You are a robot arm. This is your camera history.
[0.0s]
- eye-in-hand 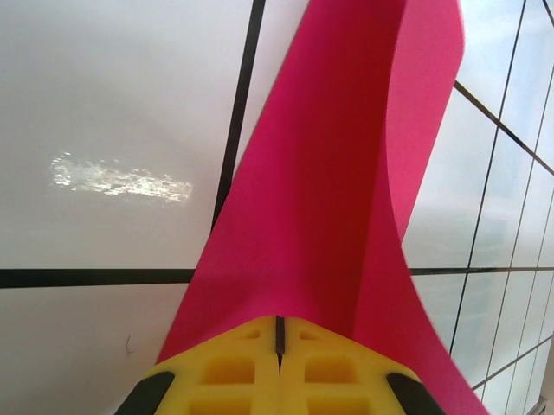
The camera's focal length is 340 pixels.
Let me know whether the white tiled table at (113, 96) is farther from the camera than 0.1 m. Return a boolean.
false
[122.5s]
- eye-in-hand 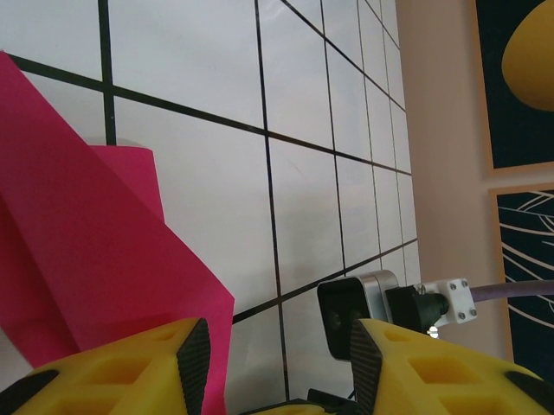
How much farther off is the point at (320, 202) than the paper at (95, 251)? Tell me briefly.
Roughly 0.154 m.
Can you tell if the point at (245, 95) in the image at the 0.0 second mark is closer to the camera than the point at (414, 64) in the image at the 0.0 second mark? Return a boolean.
true
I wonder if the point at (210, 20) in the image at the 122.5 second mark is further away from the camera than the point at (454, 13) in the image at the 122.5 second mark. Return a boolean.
false
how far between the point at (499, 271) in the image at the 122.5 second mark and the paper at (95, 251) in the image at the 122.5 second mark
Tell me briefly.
Around 0.594 m.
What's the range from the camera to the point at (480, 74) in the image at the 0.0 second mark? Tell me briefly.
The depth is 0.195 m.
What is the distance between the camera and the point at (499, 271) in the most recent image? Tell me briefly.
It's about 0.532 m away.
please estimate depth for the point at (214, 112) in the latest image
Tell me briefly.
0.170 m.
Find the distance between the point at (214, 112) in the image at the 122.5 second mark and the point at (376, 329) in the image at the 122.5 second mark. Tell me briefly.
roughly 0.129 m
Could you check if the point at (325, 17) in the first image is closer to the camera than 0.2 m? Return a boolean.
true
